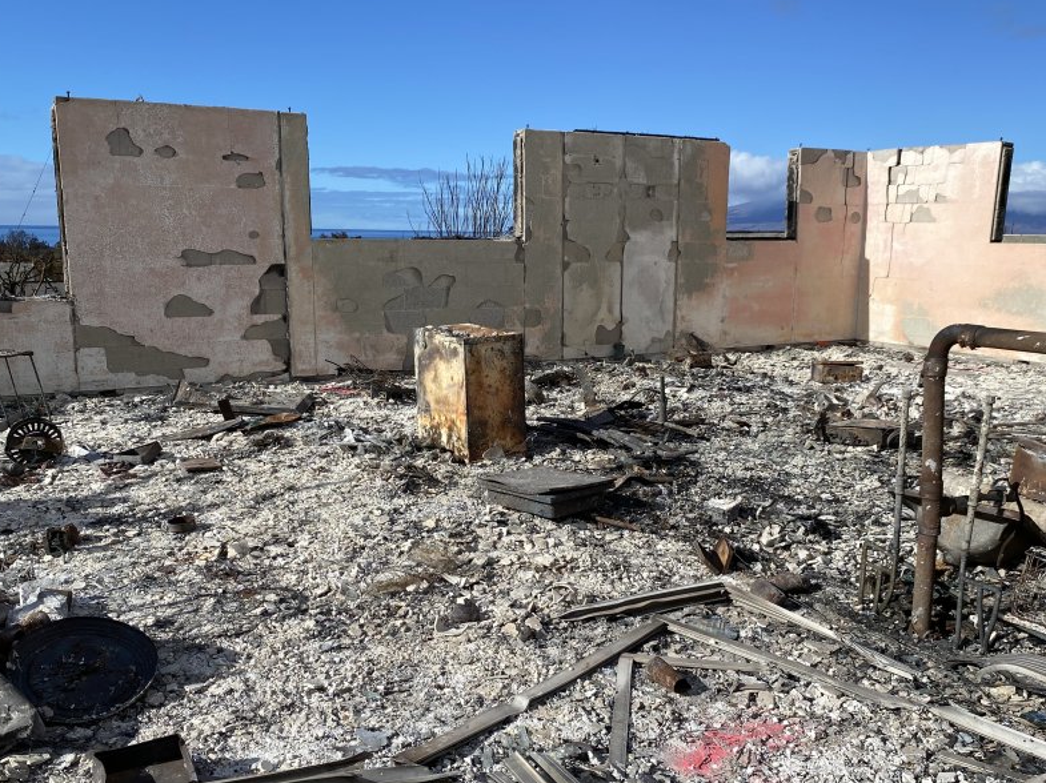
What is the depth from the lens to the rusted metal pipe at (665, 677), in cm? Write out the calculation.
Edges: (646, 663), (689, 691)
True span across the view: about 21.6 cm
Span in the image = sqrt((689 - 646)^2 + (691 - 663)^2) = 51 px
Focal length: about 930 px
Depth = focal length * true span / span in the image = 930 * 21.6 / 51 = 393.9 cm
